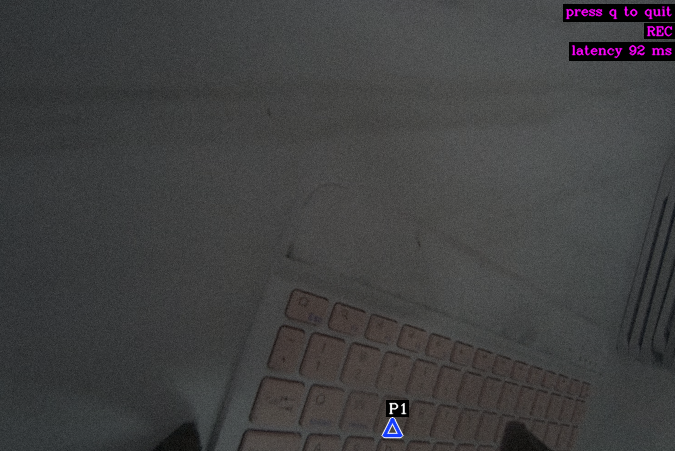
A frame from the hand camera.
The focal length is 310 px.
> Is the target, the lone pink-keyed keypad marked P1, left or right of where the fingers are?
Should be right.
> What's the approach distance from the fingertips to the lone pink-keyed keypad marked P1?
I'd say 2.5 cm.
